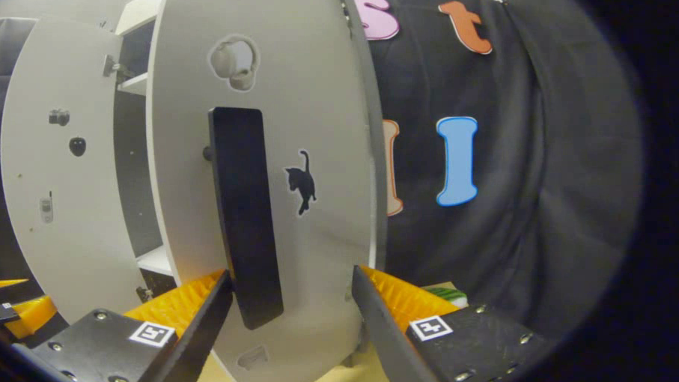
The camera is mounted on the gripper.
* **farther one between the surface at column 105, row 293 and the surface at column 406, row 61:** the surface at column 406, row 61
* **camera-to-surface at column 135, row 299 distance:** 313 mm
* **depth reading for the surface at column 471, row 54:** 527 mm
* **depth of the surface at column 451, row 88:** 554 mm
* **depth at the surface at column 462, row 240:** 628 mm
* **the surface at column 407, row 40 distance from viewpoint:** 533 mm
